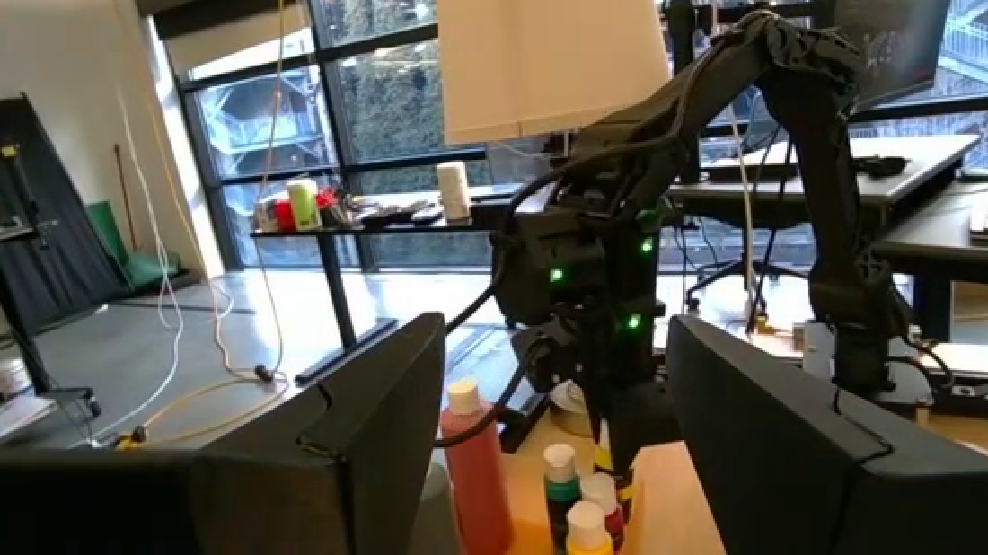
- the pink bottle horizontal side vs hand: left
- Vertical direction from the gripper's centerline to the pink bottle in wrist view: down
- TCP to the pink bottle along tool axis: 30.9 cm
